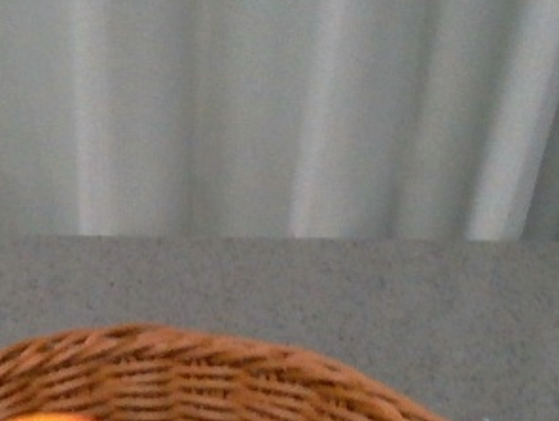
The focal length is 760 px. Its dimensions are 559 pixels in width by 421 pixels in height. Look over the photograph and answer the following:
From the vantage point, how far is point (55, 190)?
48.9cm

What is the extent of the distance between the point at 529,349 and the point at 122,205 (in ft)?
0.833

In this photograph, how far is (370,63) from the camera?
473 mm

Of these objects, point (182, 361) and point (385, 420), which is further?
point (182, 361)

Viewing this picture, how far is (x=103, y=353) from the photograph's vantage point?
271mm

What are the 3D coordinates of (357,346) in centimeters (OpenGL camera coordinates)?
(4.0, -7.2, -40.6)

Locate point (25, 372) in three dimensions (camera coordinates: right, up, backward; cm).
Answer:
(-9.1, -5.8, -25.9)

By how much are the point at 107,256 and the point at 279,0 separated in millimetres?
185

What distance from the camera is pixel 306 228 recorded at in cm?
51.4

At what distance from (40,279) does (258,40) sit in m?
0.195

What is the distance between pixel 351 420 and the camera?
0.852 feet

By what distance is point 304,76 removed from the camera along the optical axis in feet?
1.560

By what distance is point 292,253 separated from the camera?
49.9 centimetres

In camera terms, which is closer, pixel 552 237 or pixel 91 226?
pixel 91 226

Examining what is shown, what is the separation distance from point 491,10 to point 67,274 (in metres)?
0.296

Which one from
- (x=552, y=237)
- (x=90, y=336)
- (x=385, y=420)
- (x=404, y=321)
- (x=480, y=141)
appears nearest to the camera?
(x=385, y=420)

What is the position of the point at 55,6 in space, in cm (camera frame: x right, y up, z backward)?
(-12.9, 11.7, -43.7)

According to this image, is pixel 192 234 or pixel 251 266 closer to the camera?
pixel 251 266

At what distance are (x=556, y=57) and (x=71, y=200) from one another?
0.988 feet

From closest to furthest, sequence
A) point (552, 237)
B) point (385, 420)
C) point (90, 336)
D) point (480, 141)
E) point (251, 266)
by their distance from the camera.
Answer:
point (385, 420)
point (90, 336)
point (251, 266)
point (480, 141)
point (552, 237)

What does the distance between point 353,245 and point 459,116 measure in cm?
10.3

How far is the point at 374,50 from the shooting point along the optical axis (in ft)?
1.542

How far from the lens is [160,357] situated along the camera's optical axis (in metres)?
0.276
